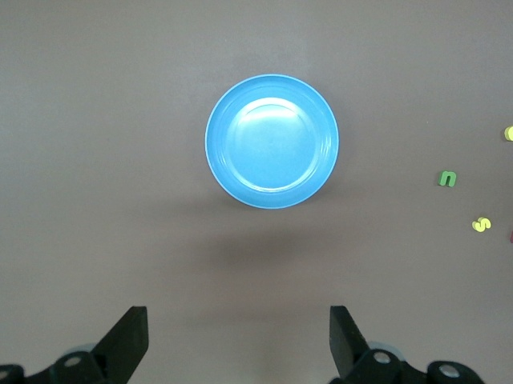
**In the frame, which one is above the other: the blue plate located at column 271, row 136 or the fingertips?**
the blue plate located at column 271, row 136

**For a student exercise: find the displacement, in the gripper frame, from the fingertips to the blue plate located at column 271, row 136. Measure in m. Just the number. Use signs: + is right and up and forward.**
(0.029, 0.125, 0.324)

